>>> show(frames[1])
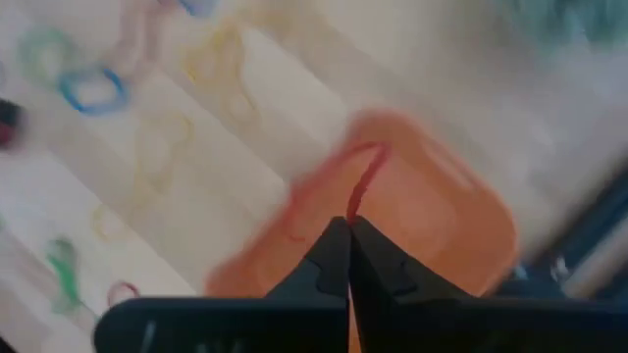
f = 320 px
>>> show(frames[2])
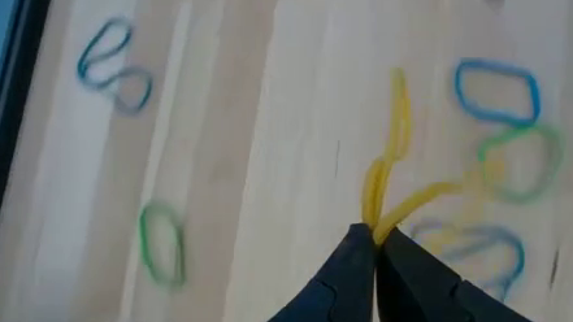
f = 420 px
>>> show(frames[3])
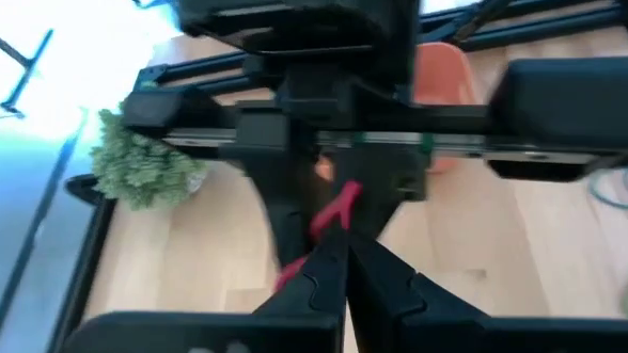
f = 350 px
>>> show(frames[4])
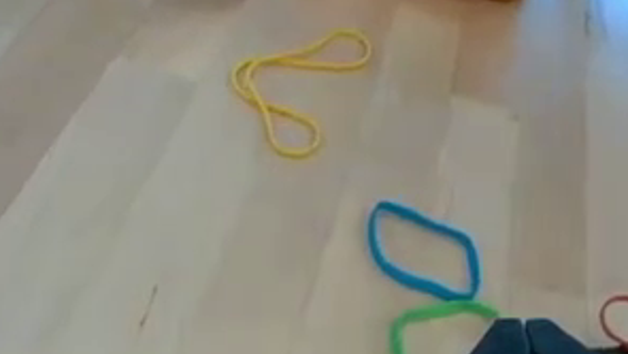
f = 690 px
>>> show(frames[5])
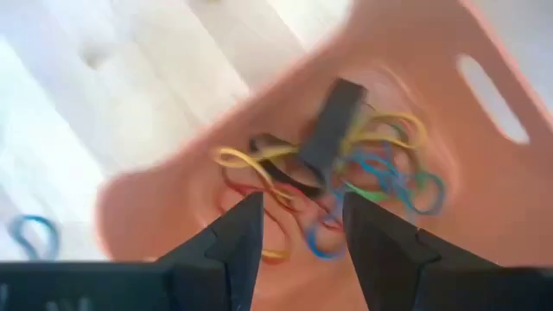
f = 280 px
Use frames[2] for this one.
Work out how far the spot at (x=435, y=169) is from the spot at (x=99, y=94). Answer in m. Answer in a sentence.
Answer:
Going straight from the spot at (x=435, y=169) to the spot at (x=99, y=94) covers 0.311 m.
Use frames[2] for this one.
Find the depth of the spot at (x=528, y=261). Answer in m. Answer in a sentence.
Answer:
From the lens, the spot at (x=528, y=261) is about 0.282 m away.
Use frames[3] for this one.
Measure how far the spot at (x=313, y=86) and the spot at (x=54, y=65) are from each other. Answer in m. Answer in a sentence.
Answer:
The vector from the spot at (x=313, y=86) to the spot at (x=54, y=65) has a length of 3.047 m.
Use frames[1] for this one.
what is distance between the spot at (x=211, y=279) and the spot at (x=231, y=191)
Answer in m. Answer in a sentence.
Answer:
The distance from the spot at (x=211, y=279) to the spot at (x=231, y=191) is 0.089 m.
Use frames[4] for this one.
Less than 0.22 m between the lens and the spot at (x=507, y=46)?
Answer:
no
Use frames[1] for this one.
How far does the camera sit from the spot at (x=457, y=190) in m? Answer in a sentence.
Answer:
From where the picture was taken, the spot at (x=457, y=190) is about 0.282 m away.
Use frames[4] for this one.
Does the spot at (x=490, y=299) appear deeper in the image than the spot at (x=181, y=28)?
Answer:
no
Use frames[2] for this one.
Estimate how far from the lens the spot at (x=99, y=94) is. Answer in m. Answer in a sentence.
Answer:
Seen from the camera, the spot at (x=99, y=94) lies at a depth of 0.409 m.
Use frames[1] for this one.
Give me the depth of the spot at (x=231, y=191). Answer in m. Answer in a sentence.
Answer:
Seen from the camera, the spot at (x=231, y=191) lies at a depth of 0.307 m.
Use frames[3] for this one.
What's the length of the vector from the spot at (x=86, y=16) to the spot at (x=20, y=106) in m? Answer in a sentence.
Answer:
In the real scene, the spot at (x=86, y=16) and the spot at (x=20, y=106) are separated by 0.893 m, point to point.
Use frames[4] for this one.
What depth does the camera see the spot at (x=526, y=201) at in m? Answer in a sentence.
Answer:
The range from the camera to the spot at (x=526, y=201) is 0.386 m.
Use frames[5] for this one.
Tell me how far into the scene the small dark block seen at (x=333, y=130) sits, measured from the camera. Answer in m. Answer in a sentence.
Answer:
In camera coordinates, the small dark block seen at (x=333, y=130) has a depth of 0.169 m.
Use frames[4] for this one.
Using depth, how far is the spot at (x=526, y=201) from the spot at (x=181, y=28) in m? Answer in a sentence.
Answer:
The distance separating the spot at (x=526, y=201) and the spot at (x=181, y=28) is roughly 0.225 m.
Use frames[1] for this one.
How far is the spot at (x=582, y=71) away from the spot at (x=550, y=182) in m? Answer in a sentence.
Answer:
In the real scene, the spot at (x=582, y=71) and the spot at (x=550, y=182) are separated by 0.098 m, point to point.
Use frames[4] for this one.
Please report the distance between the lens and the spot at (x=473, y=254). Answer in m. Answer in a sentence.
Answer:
The z-distance from the camera to the spot at (x=473, y=254) is 0.355 m.
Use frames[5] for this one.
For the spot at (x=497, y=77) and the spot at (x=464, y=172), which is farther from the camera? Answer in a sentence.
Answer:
Of the spot at (x=497, y=77) and the spot at (x=464, y=172), the one sitting further away is the spot at (x=464, y=172).
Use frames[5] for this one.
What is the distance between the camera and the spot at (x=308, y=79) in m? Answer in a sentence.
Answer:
As far as I can tell, the spot at (x=308, y=79) is 0.190 m from the camera.
